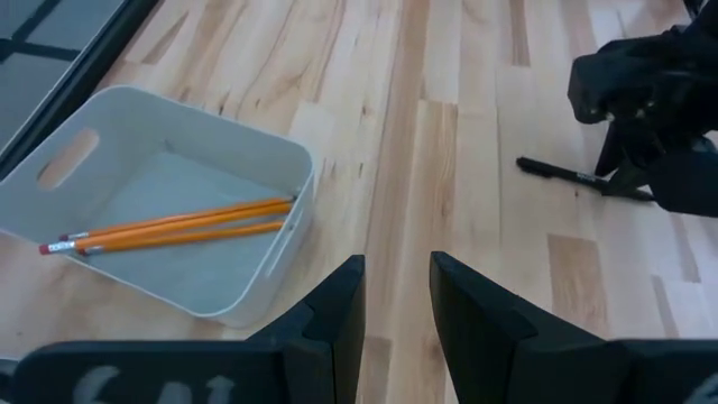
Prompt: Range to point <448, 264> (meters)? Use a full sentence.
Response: In camera coordinates, point <448, 264> has a depth of 0.097 m.

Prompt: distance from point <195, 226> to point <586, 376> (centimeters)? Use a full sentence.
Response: distance from point <195, 226> to point <586, 376> is roughly 29.6 cm

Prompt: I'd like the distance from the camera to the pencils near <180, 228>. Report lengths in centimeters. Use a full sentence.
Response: From the viewpoint of this photo, the pencils near <180, 228> is 28.5 cm away.

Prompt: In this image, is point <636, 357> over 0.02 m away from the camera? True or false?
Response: True.

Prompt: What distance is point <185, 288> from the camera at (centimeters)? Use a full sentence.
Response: Looking through the camera, point <185, 288> is about 29.4 cm away.

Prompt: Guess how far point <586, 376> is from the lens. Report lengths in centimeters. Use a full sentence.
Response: The distance from the camera to point <586, 376> is 4.2 cm.

